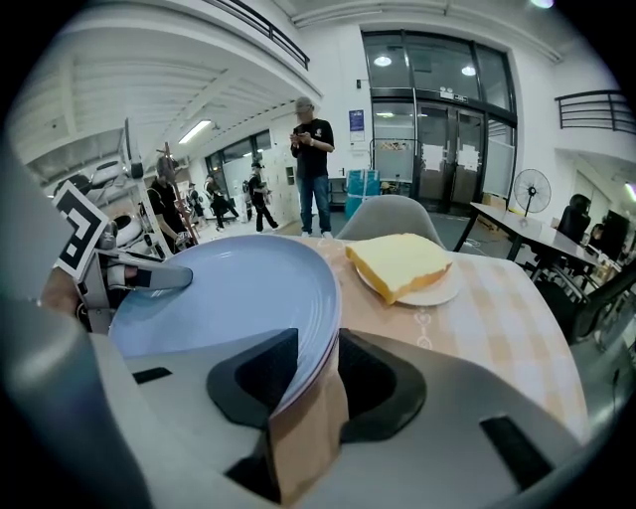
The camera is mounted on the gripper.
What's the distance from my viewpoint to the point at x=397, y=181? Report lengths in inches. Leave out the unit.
98.5
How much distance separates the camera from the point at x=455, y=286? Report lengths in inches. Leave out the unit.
6.0
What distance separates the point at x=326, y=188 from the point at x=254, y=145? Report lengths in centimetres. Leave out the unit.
348.3
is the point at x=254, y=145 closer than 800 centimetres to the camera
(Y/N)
Y
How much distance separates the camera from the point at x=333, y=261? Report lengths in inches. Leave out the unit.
9.6
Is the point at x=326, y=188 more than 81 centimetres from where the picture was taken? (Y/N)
Y
